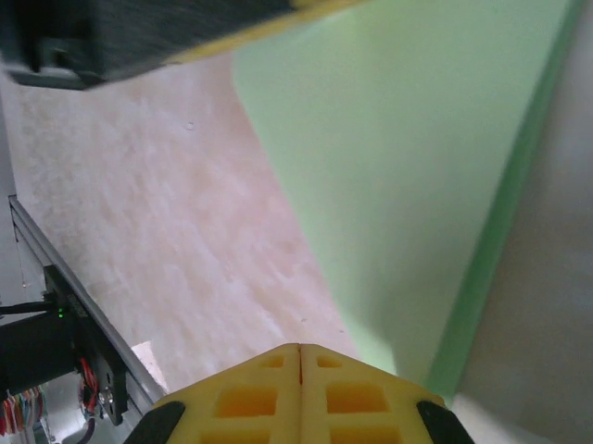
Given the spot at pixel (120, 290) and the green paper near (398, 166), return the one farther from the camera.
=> the spot at pixel (120, 290)
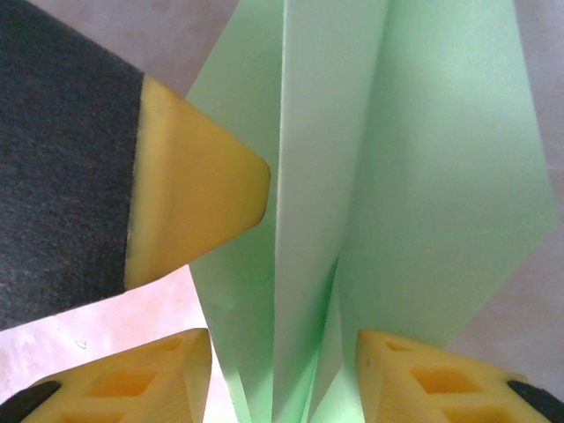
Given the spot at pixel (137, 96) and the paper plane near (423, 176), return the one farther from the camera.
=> the paper plane near (423, 176)
